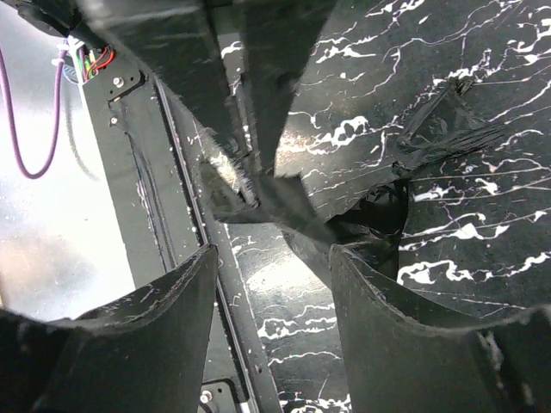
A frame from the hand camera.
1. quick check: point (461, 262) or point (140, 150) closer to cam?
The closer one is point (461, 262).
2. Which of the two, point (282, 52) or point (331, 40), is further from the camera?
Looks like point (331, 40).
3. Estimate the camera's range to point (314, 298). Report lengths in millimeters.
It's roughly 385 mm from the lens.
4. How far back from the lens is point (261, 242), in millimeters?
Maybe 408 mm.
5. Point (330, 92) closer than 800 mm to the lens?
yes
